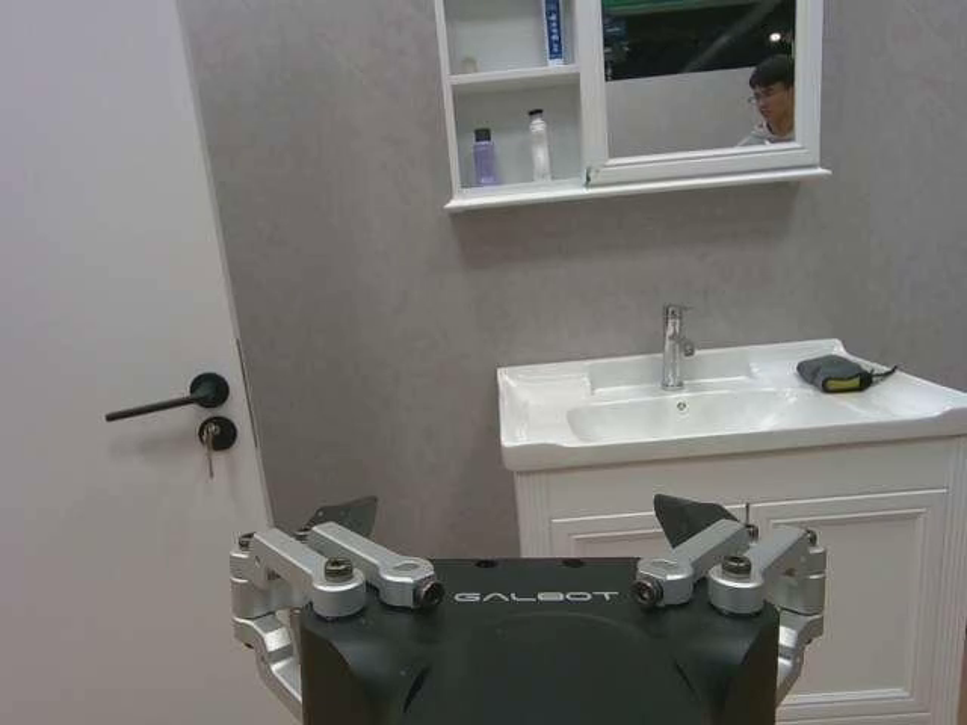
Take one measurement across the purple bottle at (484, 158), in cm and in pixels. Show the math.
Actual span ~ 11.6 cm
Edge pixels: (482, 128), (486, 184)
Span in the image = sqrt((486 - 482)**2 + (184 - 128)**2) = 56 px
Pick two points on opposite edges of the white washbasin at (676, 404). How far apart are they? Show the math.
Actual span ~ 80.4 cm
Edge pixels: (500, 420), (932, 383)
Span in the image = sqrt((932 - 500)**2 + (420 - 383)**2) = 434 px
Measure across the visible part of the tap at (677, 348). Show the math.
Actual span ~ 18.9 cm
Edge pixels: (677, 389), (679, 306)
Span in the image = sqrt((679 - 677)**2 + (389 - 306)**2) = 83 px
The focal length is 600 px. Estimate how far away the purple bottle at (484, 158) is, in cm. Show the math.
Distance = focal length * actual span / span in the image = 600 * 11.6 / 56 = 124.3 cm
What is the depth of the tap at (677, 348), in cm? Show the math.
Distance = focal length * actual span / span in the image = 600 * 18.9 / 83 = 136.6 cm
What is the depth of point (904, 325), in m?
1.402
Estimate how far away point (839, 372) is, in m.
1.207
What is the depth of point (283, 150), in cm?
132.6
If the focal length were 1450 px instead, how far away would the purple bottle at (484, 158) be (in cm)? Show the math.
Distance = focal length * actual span / span in the image = 1450 * 11.6 / 56 = 300.4 cm
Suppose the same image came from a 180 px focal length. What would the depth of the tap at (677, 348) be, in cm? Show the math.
Distance = focal length * actual span / span in the image = 180 * 18.9 / 83 = 41.0 cm
